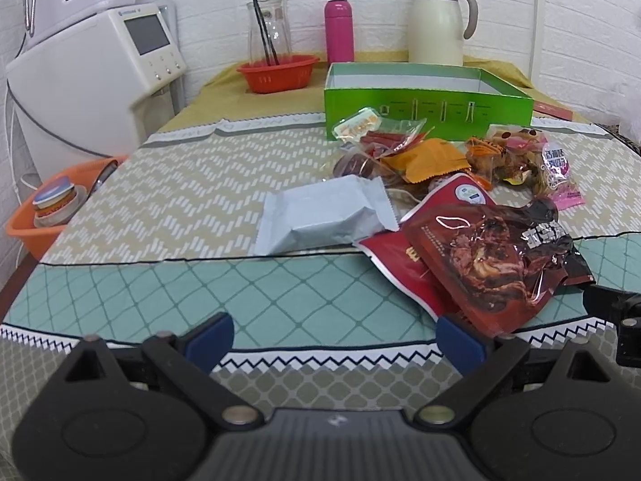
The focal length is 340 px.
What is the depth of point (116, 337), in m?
0.187
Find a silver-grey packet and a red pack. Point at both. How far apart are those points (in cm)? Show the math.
Silver-grey packet: at (325, 215), depth ≈ 23.9 cm
Red pack: at (402, 251), depth ≈ 21.4 cm
Gap in the image plane ≈ 5.6 cm
Depth gap = 23.9 - 21.4 = 2.5 cm
Straight-line distance = √(gap in the image plane² + depth gap²) = √(5.6² + 2.5²) = 6.1 cm
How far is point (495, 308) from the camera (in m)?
0.171
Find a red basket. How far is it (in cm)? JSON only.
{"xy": [278, 73], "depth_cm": 61.2}
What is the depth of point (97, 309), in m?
0.204
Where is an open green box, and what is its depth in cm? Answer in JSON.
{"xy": [425, 109], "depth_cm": 38.2}
